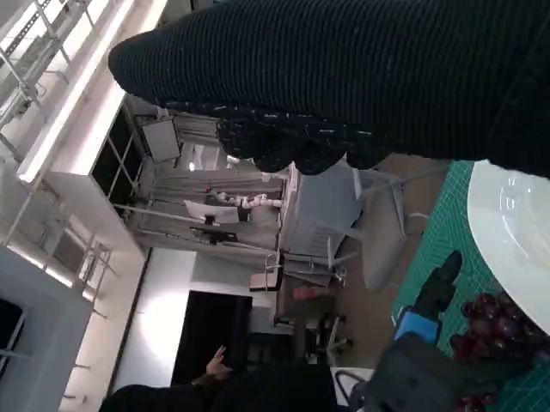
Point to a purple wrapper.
I don't see the purple wrapper anywhere in the frame.
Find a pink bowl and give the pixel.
The camera can't see the pink bowl from here.
